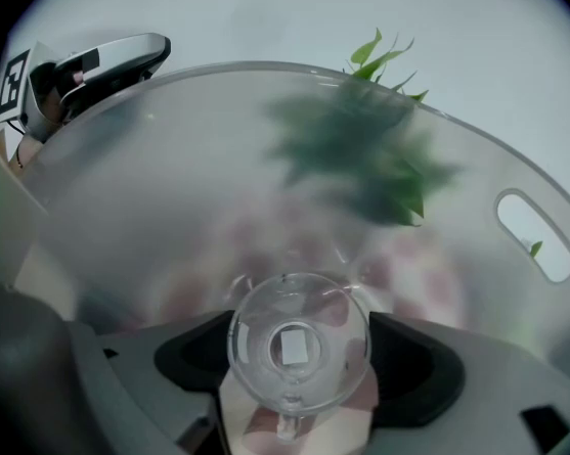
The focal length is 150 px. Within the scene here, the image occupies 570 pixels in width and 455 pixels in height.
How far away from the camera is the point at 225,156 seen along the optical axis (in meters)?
0.16

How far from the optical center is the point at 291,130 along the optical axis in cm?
14.0

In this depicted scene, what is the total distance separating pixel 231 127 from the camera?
0.14 metres

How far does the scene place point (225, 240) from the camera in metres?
0.19

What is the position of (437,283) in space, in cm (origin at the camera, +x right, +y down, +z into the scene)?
(26.4, 9.5, 18.4)

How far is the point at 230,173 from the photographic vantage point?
16.2 centimetres

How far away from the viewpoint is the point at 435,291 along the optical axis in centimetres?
18.2

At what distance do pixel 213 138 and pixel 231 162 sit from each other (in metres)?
0.03

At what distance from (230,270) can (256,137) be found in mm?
166

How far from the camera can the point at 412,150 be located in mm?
132

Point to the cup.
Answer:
[298, 331]

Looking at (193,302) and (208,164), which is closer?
(208,164)

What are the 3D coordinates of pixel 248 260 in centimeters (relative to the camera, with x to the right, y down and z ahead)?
(-4.9, 4.3, 19.9)

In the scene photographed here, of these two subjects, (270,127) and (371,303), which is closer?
(270,127)

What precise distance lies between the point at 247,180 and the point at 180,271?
167 millimetres

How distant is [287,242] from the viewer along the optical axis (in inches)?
7.61

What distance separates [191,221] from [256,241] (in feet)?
0.28
